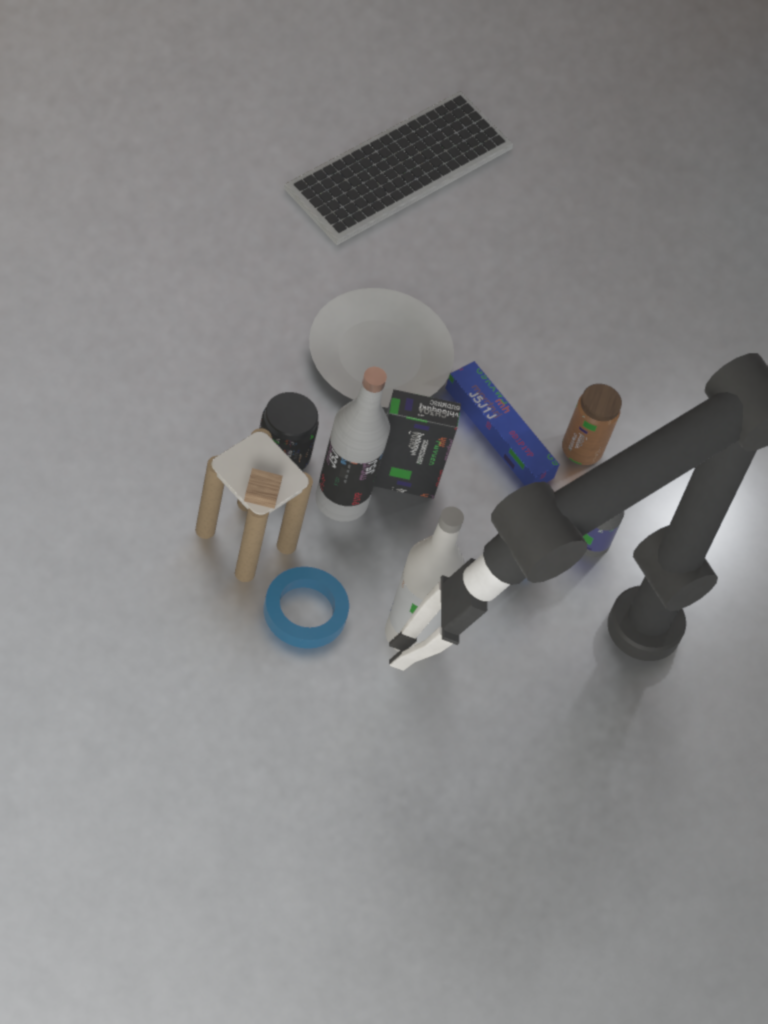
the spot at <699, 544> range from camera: 10 ft.
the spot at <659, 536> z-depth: 11 ft.
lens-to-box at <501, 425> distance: 12 ft.
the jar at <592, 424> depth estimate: 11 ft.
